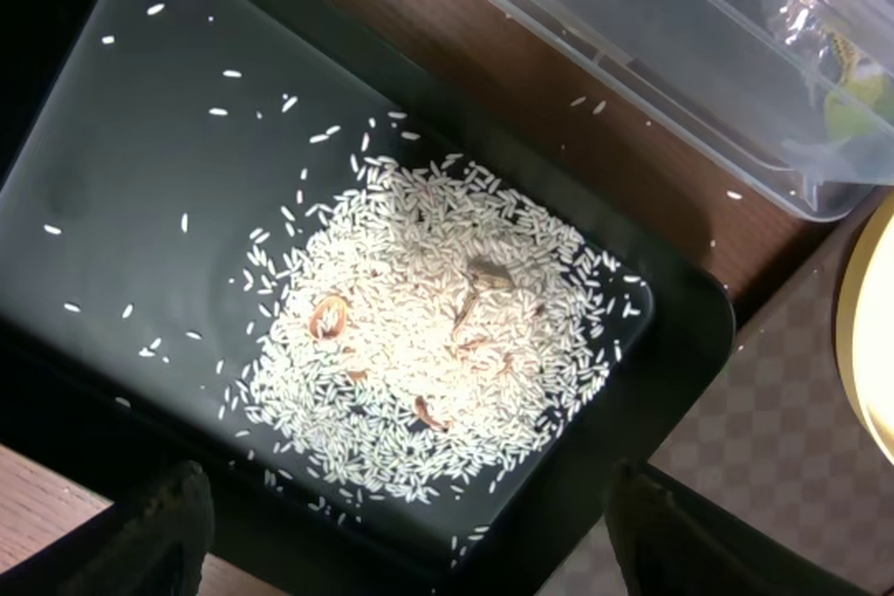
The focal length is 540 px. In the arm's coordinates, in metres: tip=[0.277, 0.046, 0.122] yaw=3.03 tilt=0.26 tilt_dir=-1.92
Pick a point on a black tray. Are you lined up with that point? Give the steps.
Black tray: pixel (126, 124)
Going straight down, the gripper lands at: (383, 320)
Gap right in the picture ≈ -0.097 m
Gap up in the picture ≈ 0.076 m
Picture right, in the arm's axes = (cos(yaw), sin(yaw)) = (cos(3.03), sin(3.03)) = (-0.994, 0.111)
Picture up, in the arm's axes = (-sin(yaw), cos(yaw)) = (-0.111, -0.994)
Move = gap right × picture right + gap up × picture up = -0.097 × (-0.994, 0.111) + 0.076 × (-0.111, -0.994) = (0.088, -0.086) m
Goal = tip + move = (0.277, 0.046) + (0.088, -0.086) = (0.365, -0.040) m
Length of the move = √(0.088² + (-0.086)²) = 0.123 m
Lined up (within 0.02 m)? 0.123 ≥ 0.02, so no
